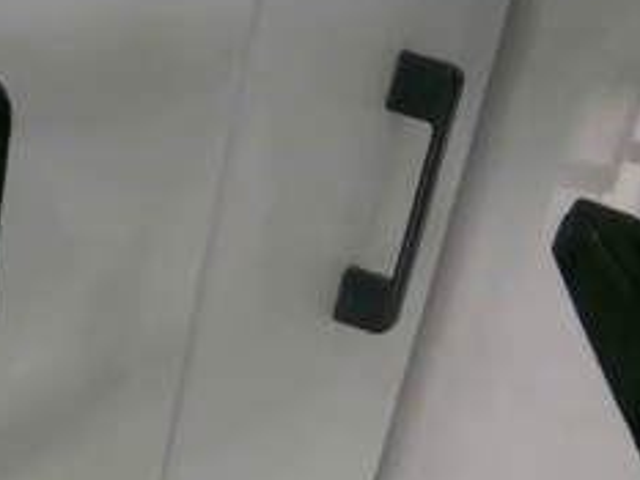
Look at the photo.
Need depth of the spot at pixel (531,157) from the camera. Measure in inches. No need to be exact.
Around 19 inches.

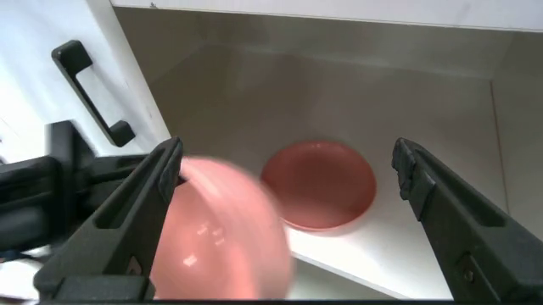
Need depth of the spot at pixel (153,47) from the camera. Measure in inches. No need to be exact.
Around 24 inches.

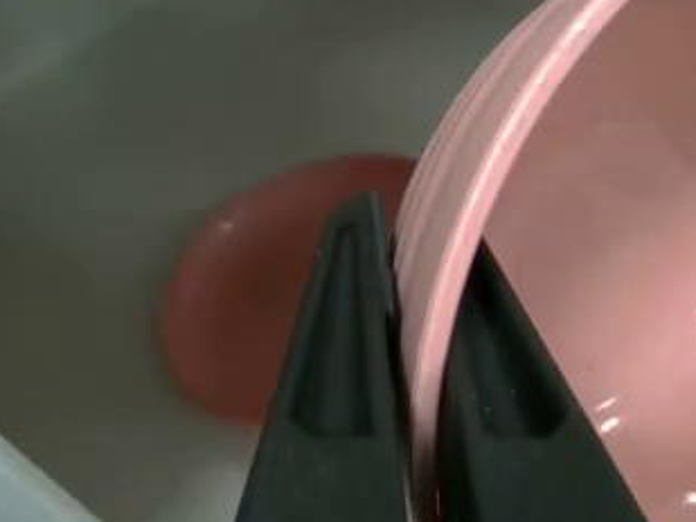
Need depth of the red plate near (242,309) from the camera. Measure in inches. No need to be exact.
Around 14 inches.

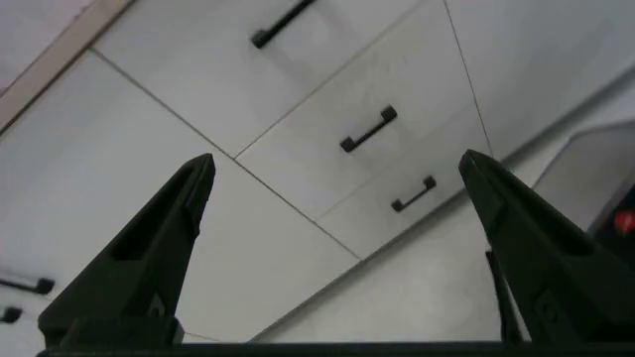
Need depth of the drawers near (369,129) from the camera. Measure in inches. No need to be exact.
Around 19 inches.

